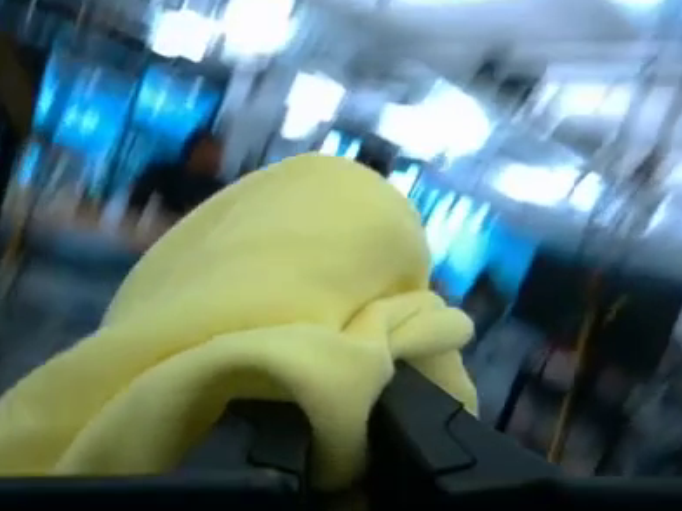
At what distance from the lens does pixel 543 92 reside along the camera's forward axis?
348.4 centimetres

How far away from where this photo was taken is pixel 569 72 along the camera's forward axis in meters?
3.438

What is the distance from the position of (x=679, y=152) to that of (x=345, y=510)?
12.379 ft

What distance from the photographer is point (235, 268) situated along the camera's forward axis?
0.093 metres

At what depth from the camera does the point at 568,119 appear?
11.320ft

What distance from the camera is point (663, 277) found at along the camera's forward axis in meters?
3.351

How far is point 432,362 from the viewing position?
10.0 centimetres

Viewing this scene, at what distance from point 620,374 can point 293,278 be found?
12.013 ft

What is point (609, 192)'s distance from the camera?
3.410 metres

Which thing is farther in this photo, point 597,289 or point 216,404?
point 597,289

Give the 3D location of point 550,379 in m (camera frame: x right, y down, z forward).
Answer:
(1.190, 0.717, 3.404)

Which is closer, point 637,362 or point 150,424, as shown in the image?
point 150,424

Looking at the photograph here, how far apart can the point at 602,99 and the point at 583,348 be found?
4.645 ft

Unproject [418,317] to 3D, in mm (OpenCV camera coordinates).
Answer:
(13, 11, 98)

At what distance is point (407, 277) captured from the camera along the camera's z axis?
0.347 ft

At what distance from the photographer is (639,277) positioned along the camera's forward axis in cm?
337.4

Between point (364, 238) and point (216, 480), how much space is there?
68 millimetres

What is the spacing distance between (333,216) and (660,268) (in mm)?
3701

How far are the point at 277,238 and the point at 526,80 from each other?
12.208 ft

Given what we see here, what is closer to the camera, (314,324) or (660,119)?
(314,324)

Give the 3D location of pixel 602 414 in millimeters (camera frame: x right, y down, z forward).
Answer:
(1448, 893, 3335)
